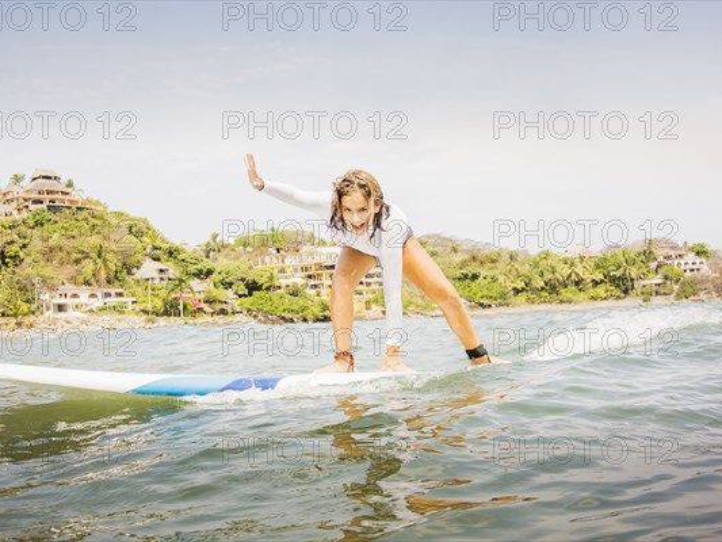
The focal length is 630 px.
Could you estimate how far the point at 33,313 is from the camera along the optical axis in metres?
56.9

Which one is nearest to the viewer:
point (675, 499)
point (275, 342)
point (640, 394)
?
point (675, 499)

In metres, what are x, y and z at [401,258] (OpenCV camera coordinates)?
(0.36, -0.12, 5.62)

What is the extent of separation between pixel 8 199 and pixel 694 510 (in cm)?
9049

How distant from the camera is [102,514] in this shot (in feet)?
8.59

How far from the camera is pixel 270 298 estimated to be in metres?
69.2

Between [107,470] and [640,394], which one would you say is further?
[640,394]

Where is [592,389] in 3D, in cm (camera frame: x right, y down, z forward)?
(183, 94, 496)

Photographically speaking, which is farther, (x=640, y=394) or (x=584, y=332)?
(x=584, y=332)

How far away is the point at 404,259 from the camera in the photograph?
5.77m

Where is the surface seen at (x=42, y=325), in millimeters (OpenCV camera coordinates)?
(-27601, 4759, 53918)

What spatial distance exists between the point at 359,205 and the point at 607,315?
11286mm

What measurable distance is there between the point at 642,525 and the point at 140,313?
64.1 meters

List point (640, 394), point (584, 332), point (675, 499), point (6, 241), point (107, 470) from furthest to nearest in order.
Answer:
point (6, 241)
point (584, 332)
point (640, 394)
point (107, 470)
point (675, 499)

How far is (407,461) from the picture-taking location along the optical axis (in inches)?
124

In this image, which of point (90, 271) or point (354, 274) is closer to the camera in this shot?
point (354, 274)

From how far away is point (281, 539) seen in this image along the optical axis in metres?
2.27

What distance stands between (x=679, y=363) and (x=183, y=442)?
16.9ft

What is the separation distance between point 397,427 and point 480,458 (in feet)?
2.71

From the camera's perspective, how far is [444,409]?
4397 millimetres

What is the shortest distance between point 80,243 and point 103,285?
7.66m

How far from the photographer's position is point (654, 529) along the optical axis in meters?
2.25

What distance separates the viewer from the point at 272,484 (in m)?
2.90
